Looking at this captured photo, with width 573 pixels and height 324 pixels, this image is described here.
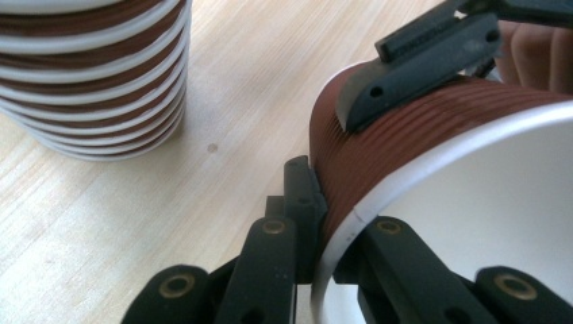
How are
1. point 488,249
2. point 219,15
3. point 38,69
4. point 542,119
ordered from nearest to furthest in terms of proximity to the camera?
point 542,119 < point 38,69 < point 488,249 < point 219,15

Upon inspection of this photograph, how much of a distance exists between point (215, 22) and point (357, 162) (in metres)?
0.181

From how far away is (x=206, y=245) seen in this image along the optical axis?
168 millimetres

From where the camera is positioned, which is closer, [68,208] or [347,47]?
[68,208]

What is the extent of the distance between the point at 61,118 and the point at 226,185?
0.093 m

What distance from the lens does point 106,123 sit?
12.1 centimetres

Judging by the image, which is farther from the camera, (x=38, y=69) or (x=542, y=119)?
(x=38, y=69)

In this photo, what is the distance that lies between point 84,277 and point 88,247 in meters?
0.014

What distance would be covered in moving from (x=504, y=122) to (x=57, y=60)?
11.0 centimetres

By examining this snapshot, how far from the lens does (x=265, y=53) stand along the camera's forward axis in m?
0.219

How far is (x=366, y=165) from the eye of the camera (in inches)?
2.94

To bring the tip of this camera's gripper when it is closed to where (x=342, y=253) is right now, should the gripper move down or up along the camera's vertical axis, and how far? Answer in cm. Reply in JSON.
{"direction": "down", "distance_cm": 1.7}

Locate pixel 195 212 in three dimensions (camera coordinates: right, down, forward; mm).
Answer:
(-53, 30, 171)

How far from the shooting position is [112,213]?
157mm

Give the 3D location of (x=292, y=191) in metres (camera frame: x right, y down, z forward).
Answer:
(0.002, 0.009, 0.085)

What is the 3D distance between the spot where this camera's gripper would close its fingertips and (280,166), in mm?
86

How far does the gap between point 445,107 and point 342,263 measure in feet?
0.156

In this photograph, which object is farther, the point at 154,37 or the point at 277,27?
the point at 277,27

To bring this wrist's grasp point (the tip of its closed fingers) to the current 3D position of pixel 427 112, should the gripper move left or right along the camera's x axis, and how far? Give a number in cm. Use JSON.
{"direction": "right", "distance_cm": 2.5}

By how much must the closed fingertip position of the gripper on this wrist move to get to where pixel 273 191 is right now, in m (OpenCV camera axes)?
(-0.018, 0.013, 0.078)

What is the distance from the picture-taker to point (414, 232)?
0.069 metres

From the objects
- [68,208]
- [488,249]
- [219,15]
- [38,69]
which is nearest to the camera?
[38,69]

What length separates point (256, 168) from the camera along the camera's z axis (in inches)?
7.53

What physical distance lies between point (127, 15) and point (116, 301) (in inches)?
5.39

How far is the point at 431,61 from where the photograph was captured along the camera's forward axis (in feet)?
0.258

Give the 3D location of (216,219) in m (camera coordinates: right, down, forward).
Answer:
(-0.041, 0.035, 0.174)

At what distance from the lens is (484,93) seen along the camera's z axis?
70 millimetres
